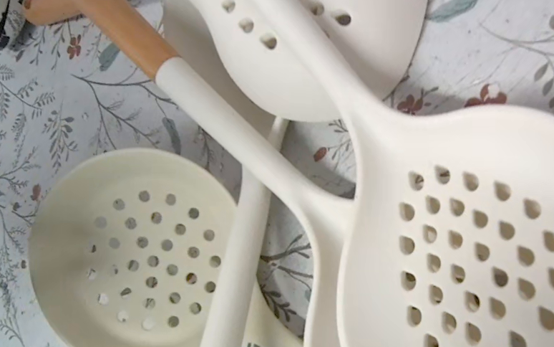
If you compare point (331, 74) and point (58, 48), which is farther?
point (58, 48)

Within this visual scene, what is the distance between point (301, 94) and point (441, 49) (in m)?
0.066

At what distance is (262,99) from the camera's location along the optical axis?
0.808 feet

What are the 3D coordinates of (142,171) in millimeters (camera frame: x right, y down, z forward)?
(-61, 1, 260)

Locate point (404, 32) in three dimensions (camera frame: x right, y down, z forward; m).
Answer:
(0.059, -0.059, 0.221)

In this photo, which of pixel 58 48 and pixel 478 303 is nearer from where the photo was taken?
pixel 478 303

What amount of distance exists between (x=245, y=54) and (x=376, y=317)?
0.431 ft

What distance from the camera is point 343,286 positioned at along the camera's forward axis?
181mm

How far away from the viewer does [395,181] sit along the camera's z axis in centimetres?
18.4

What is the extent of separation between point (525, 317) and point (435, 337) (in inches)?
1.33

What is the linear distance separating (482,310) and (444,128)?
0.062 meters

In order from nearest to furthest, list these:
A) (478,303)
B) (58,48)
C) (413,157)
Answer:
(478,303) → (413,157) → (58,48)

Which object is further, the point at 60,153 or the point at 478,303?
the point at 60,153

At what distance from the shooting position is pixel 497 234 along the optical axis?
0.488 feet

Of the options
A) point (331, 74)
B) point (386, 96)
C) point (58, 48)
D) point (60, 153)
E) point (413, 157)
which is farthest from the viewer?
point (58, 48)

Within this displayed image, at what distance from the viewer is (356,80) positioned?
20.0 centimetres

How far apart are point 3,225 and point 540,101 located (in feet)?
1.314

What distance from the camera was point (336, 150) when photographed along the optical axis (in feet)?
0.787

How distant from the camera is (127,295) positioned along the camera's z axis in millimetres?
271

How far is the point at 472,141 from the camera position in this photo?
0.158 meters

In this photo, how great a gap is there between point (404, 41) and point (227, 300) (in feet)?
0.434

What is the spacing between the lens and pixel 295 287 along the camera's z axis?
23.4cm

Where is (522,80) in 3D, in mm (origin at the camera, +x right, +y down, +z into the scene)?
(101, -37, 188)
